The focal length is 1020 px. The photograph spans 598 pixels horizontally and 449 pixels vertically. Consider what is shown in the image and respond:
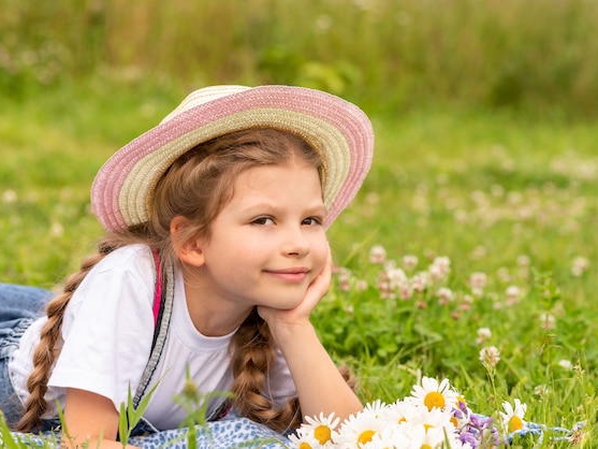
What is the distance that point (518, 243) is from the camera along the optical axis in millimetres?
5970

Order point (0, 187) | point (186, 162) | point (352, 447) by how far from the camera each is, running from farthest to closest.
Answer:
point (0, 187)
point (186, 162)
point (352, 447)

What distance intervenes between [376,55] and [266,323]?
8465 millimetres

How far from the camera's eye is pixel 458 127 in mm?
10365

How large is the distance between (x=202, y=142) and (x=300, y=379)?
70cm

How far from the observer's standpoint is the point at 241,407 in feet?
9.78

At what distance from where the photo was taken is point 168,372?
105 inches

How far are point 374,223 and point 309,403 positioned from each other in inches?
142

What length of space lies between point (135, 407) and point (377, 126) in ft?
24.0

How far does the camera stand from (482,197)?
24.6ft

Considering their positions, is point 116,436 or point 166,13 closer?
point 116,436

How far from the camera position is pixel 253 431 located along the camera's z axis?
2.85 meters

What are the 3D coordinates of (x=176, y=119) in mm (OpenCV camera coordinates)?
(-315, -270, 2626)

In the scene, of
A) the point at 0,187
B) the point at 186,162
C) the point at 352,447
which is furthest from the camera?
the point at 0,187

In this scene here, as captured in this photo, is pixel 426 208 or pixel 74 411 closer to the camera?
pixel 74 411

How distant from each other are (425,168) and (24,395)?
19.3ft

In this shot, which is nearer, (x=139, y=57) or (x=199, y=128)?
(x=199, y=128)

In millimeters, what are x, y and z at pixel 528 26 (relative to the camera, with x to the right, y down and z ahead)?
(2580, -2224, 11463)

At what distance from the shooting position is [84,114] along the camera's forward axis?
9056 millimetres

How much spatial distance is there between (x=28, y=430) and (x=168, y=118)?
1.00 meters

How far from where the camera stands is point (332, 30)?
1110cm

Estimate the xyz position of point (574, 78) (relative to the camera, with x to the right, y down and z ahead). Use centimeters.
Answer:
(306, -161, 1133)

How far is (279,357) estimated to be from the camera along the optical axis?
9.95 ft
